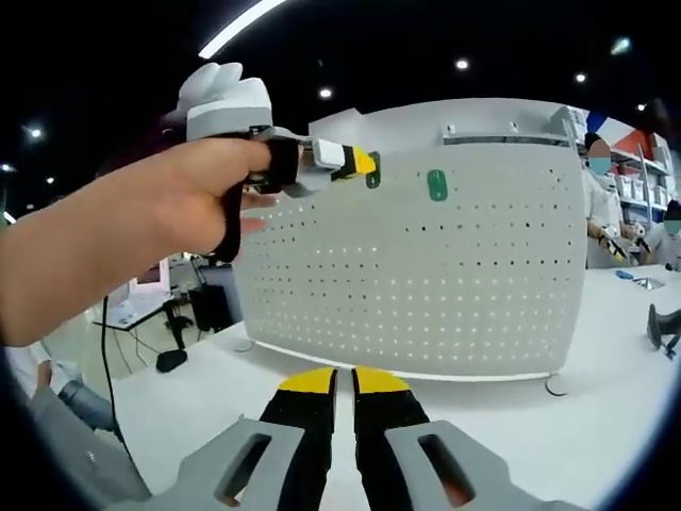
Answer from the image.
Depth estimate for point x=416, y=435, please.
around 5.1 cm
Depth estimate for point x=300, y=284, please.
around 42.3 cm
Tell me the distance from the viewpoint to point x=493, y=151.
around 23.1 cm
